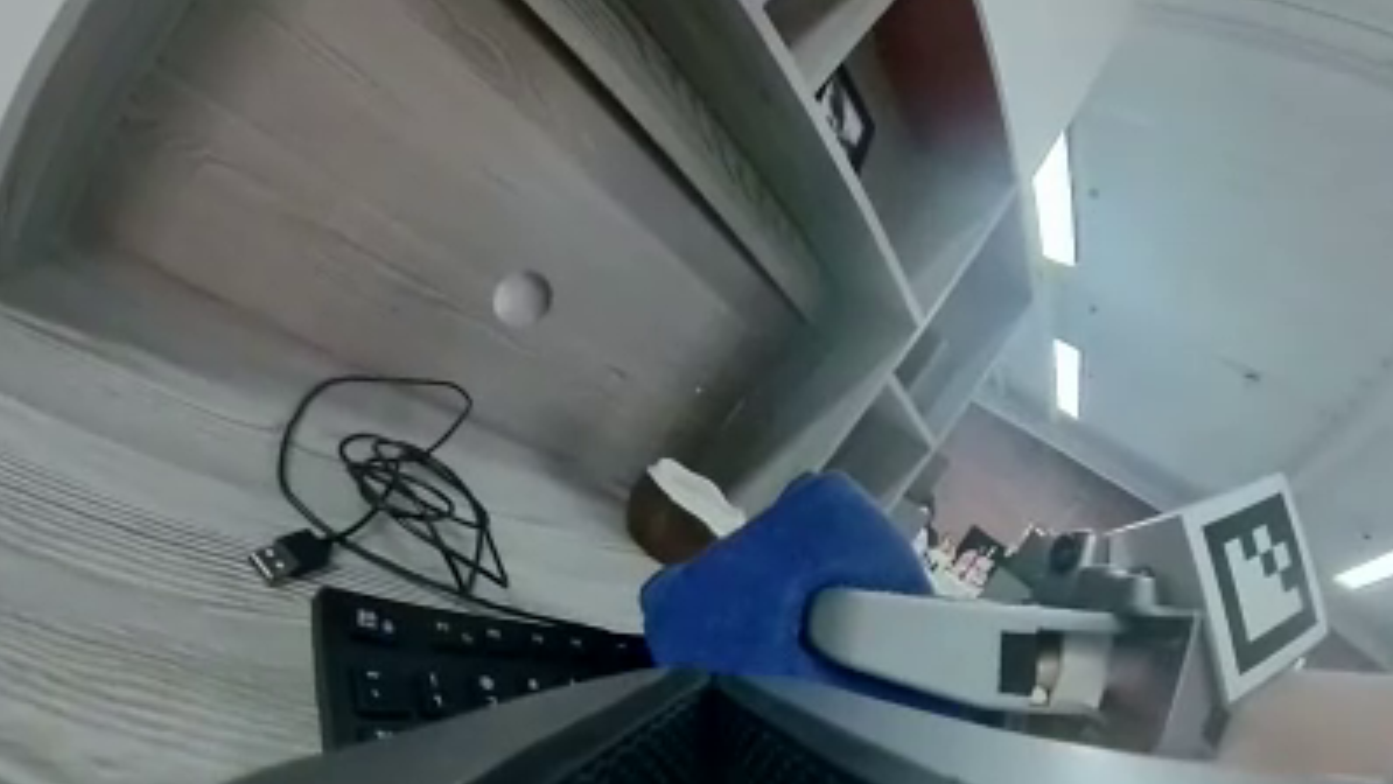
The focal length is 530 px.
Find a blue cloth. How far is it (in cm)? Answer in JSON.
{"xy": [733, 607], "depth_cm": 18.2}
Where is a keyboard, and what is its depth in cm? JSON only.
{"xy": [400, 663], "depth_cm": 13.6}
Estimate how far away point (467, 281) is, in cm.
38.3
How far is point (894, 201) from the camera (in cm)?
61.3
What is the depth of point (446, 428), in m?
0.38
